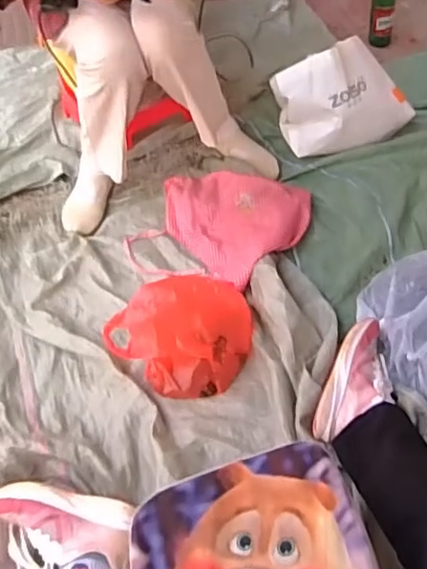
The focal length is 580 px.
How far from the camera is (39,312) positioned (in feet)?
4.20

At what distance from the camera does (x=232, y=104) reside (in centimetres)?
160.3

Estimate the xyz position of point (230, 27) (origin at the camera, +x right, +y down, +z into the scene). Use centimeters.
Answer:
(6.3, -85.6, 191.3)

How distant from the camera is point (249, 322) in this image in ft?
3.69

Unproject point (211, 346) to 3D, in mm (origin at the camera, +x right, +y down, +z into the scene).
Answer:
(2, 110, 1074)

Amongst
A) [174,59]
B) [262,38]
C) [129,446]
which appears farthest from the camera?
[262,38]

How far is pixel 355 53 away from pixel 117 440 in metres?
1.00

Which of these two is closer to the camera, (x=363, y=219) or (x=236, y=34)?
(x=363, y=219)

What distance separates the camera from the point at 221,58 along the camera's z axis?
177.0 centimetres

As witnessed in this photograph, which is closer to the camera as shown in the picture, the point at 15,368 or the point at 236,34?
the point at 15,368

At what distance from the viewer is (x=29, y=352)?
1232mm

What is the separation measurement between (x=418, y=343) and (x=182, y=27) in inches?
29.78

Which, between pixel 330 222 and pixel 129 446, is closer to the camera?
pixel 129 446

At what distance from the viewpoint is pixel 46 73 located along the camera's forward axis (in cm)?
189.7

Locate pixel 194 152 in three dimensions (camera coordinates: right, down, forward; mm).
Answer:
(-42, -340, 1498)

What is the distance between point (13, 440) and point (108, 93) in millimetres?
670

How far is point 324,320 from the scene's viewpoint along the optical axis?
1107 millimetres

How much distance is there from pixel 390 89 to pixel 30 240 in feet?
3.04

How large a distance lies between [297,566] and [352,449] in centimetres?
31.1

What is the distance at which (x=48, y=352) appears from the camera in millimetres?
1233

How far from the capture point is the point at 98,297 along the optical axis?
1.30m

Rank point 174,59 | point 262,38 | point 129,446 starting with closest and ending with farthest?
point 129,446 → point 174,59 → point 262,38

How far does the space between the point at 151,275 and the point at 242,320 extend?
0.935ft
